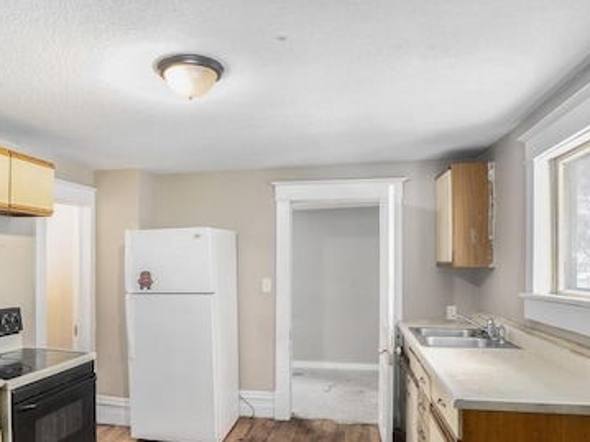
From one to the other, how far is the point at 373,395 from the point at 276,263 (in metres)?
1.90

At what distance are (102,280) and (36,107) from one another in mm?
1939

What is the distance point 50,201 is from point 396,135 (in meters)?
2.26

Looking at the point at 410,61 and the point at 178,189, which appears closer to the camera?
the point at 410,61

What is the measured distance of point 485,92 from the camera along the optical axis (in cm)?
257

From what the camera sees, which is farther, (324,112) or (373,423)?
(373,423)

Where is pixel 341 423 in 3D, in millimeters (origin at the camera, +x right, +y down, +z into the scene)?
(377, 1748, 4125)

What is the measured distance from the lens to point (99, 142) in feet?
10.4

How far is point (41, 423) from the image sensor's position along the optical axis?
2171mm

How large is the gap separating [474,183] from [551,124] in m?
1.00

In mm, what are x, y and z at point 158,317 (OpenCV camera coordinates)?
(-1044, 739, 3504)

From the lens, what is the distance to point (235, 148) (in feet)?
11.6

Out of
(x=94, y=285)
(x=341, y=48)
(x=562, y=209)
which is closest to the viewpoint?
(x=341, y=48)

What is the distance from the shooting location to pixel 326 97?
2524 millimetres

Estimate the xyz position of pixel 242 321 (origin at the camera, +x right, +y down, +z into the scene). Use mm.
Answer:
(-486, 902, 4223)

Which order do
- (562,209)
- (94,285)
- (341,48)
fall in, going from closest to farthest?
(341,48)
(562,209)
(94,285)

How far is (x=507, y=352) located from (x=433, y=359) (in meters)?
0.47

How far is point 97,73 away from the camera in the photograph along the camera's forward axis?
2.05 meters

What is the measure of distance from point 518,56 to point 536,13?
1.23 feet

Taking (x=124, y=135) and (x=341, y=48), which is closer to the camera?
(x=341, y=48)

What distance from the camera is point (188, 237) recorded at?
11.6 ft

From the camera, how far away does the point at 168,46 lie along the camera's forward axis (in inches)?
72.7

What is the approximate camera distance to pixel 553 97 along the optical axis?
2637 millimetres
